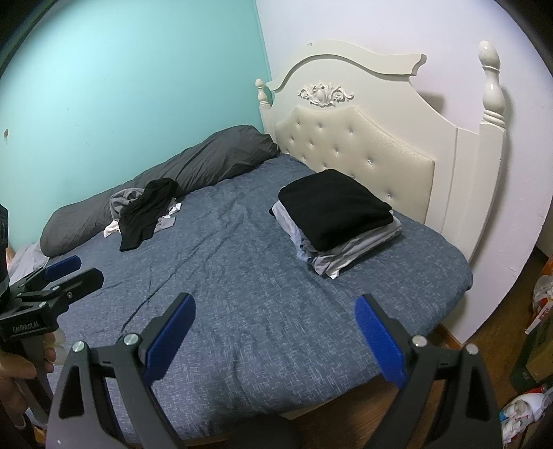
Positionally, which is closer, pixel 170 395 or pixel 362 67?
pixel 170 395

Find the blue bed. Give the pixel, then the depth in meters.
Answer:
[241, 276], 0.604 meters

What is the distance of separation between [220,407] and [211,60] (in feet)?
5.530

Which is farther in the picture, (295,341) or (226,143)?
(226,143)

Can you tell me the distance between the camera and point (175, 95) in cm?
105.5

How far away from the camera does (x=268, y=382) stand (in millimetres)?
341

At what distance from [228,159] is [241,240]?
63.8 cm

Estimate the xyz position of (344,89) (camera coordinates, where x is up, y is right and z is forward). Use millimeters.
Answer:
(549, 251, 624)

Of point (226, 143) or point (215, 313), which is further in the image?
point (226, 143)

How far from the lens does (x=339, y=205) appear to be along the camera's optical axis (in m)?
0.495

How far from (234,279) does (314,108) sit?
80.9 cm

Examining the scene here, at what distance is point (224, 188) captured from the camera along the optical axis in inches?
44.98

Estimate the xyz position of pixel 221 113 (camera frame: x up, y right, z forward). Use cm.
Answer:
(84.0, -37.0, 123.7)

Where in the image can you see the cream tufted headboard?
(363, 152)

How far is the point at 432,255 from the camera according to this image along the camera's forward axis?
0.454 meters

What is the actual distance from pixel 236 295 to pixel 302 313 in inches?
7.57

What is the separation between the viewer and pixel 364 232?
47.8 centimetres

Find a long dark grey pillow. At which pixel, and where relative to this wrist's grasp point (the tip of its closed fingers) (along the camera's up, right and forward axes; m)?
[194,169], offset (0.433, -0.481, 1.006)

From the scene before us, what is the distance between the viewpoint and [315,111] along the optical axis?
84.0 cm

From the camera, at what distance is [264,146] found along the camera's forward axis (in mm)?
1195
